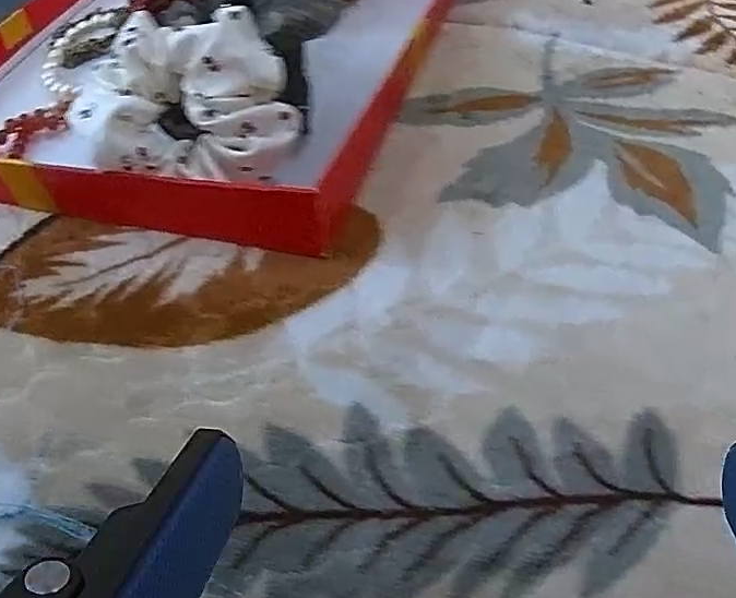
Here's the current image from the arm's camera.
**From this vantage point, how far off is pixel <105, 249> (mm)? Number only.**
253

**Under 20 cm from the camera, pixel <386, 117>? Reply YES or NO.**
NO.

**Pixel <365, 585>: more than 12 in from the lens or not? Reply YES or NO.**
NO.

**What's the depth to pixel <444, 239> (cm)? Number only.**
24.5

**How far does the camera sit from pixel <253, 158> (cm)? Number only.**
23.6

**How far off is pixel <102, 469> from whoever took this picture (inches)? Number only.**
7.6

